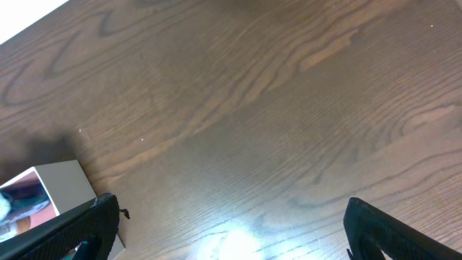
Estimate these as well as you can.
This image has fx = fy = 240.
How far laterally do the gripper fingers have to travel to be aligned with the box at pixel column 61, row 177?
Answer: About 27.7 cm to the left, I think.
From the fingertips, how far forward (along the gripper axis) is the box at pixel column 61, row 177?
Answer: About 24.1 cm, forward only.
